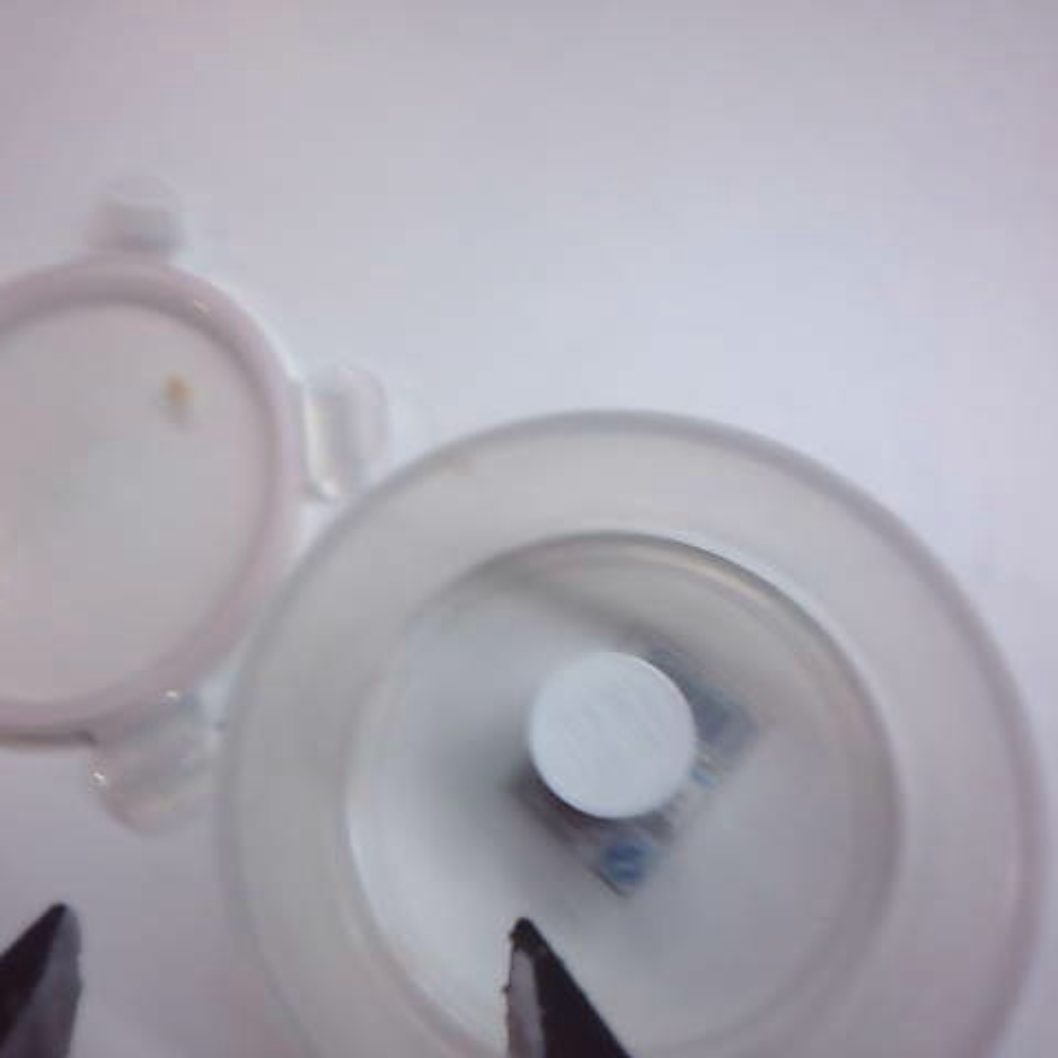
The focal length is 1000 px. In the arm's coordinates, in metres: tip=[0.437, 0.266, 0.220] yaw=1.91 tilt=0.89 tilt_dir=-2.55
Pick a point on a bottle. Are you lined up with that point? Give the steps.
Bottle: pixel (618, 752)
Where the gripper would land, going straight down: (553, 874)
Gap right in the image: about 0.024 m
Gap up in the image: about 0.025 m
Image right, in the arm's axes = (cos(yaw), sin(yaw)) = (cos(1.91), sin(1.91)) = (-0.333, 0.943)
Image up, in the arm's axes = (-sin(yaw), cos(yaw)) = (-0.943, -0.333)
Move = gap right * image right + gap up * image up = 0.024 * (-0.333, 0.943) + 0.025 * (-0.943, -0.333) = (-0.032, 0.014) m
Target = tip + move = (0.437, 0.266) + (-0.032, 0.014) = (0.405, 0.280) m
Distance to move = sqrt((-0.032)^2 + 0.014^2) = 0.035 m
Lined up (within 0.02 m)? 0.035 >= 0.02, so no
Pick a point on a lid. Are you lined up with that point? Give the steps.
Lid: pixel (73, 519)
Where the gripper would land, going straight down: (553, 874)
Gap right in the image: about -0.149 m
Gap up in the image: about 0.103 m
Image right, in the arm's axes = (cos(yaw), sin(yaw)) = (cos(1.91), sin(1.91)) = (-0.333, 0.943)
Image up, in the arm's axes = (-sin(yaw), cos(yaw)) = (-0.943, -0.333)
Move = gap right * image right + gap up * image up = -0.149 * (-0.333, 0.943) + 0.103 * (-0.943, -0.333) = (-0.048, -0.175) m
Target = tip + move = (0.437, 0.266) + (-0.048, -0.175) = (0.389, 0.091) m
Distance to move = sqrt((-0.048)^2 + (-0.175)^2) = 0.181 m
Lined up (within 0.02 m)? 0.181 >= 0.02, so no
